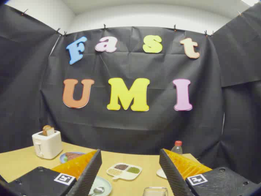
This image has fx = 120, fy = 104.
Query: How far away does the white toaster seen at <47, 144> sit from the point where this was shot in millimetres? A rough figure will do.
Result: about 468 mm
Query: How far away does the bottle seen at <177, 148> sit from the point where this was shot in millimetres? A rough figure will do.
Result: about 465 mm
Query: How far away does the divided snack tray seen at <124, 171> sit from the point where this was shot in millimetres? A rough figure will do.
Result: about 494 mm
